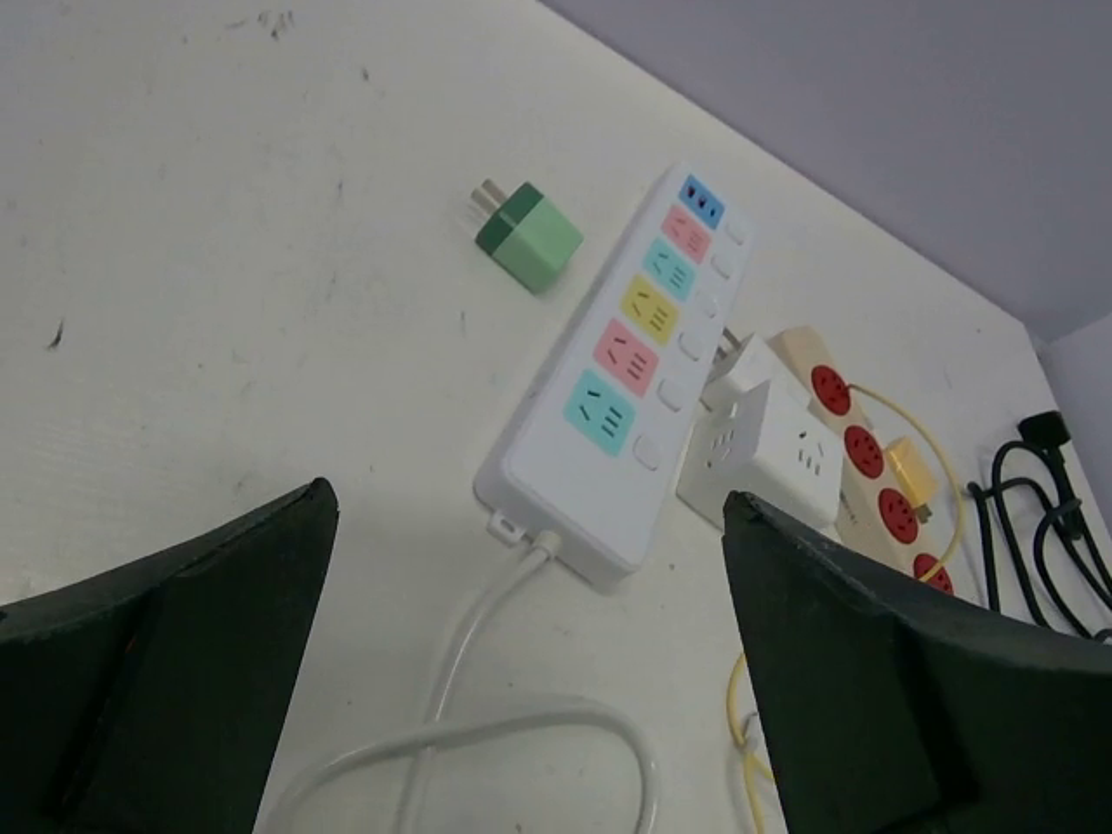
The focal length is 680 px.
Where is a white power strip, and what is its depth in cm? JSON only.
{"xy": [584, 459], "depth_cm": 30.2}
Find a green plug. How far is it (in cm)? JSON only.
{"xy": [527, 235], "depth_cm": 35.0}
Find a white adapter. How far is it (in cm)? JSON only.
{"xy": [761, 447], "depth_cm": 33.0}
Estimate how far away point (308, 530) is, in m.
0.136
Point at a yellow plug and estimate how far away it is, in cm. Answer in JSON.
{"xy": [913, 473], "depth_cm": 46.2}
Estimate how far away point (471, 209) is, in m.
0.375
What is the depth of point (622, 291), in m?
0.367
